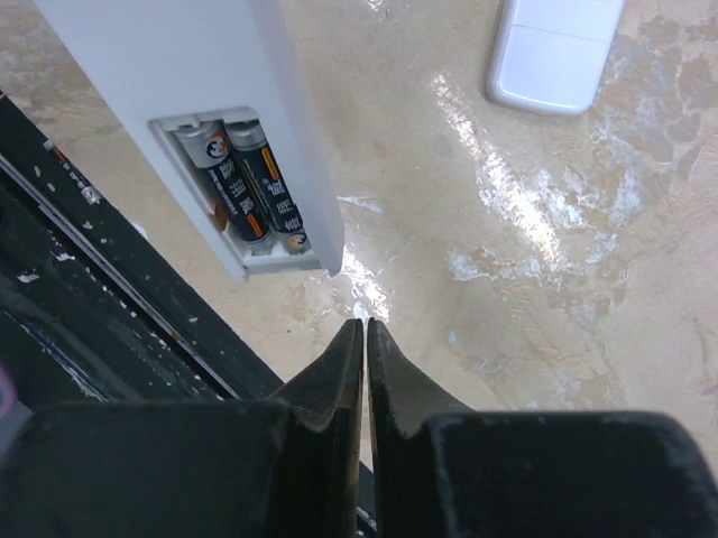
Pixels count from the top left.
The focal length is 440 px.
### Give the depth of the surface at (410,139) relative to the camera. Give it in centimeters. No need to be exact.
24 cm.

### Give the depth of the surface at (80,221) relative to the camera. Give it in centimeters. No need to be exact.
27 cm.

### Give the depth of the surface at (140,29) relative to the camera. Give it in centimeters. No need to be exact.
7 cm.

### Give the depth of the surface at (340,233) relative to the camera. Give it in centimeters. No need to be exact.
13 cm.

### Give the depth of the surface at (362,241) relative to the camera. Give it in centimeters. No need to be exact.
26 cm.

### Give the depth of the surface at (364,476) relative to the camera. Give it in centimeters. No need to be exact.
10 cm.

